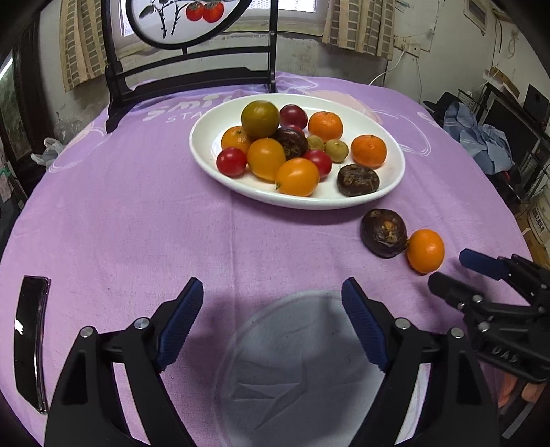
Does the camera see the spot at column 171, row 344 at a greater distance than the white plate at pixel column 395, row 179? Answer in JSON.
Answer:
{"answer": false}
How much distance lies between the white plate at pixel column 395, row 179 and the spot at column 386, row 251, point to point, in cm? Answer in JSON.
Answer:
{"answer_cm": 7.4}
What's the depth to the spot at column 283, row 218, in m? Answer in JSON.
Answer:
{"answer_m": 0.183}
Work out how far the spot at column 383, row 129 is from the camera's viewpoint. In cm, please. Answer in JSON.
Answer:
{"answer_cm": 24.4}
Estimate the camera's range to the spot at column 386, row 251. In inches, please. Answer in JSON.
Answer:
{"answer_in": 6.0}
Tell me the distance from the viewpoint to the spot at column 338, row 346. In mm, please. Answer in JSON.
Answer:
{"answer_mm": 122}
